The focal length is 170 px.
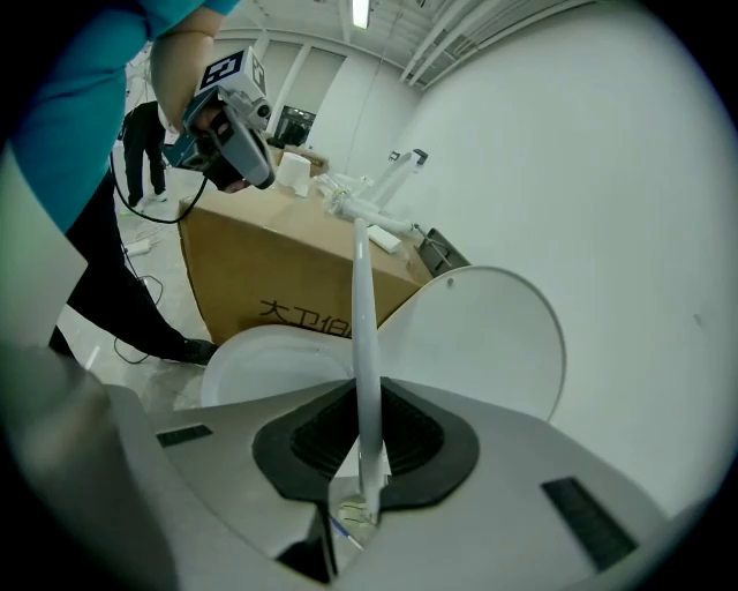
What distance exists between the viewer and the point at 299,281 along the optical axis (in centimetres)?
38.1

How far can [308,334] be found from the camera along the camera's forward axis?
1.589ft

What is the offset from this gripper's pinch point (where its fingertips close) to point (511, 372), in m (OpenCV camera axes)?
(0.192, 0.052, 0.072)

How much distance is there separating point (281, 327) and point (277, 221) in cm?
28.4

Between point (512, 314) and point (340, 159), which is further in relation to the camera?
point (340, 159)

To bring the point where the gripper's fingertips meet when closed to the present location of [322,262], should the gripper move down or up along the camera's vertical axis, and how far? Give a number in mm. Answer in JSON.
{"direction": "up", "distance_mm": 114}

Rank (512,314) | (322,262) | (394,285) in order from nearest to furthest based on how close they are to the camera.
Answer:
(512,314) → (322,262) → (394,285)

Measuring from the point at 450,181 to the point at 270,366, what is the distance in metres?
1.17

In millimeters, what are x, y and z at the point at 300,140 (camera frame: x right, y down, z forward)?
(-1368, -2966, 2615)

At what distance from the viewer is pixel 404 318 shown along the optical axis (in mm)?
421

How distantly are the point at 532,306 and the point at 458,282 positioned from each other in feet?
0.48

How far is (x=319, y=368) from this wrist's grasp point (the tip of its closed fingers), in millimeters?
467

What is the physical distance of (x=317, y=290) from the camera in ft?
1.32

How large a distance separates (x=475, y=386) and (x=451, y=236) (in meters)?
0.67

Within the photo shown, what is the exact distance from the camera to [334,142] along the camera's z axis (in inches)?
103.22

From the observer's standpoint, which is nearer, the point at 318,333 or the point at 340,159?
the point at 318,333

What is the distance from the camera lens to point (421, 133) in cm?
151.2

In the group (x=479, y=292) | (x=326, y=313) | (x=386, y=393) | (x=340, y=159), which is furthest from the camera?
(x=340, y=159)

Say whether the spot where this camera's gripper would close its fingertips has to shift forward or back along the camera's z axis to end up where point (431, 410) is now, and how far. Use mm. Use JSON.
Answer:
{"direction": "back", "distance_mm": 40}

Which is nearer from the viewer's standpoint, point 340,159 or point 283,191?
point 283,191

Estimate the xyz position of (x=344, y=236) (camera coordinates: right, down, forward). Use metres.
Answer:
(-0.068, -0.146, 0.438)

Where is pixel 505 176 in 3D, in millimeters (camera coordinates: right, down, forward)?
(519, -445, 491)

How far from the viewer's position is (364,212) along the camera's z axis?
23.28 inches

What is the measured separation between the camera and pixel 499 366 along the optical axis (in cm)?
19.5

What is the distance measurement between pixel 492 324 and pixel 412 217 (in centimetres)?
107.6

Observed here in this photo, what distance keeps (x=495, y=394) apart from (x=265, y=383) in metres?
0.52

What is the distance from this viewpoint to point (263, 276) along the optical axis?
364 mm
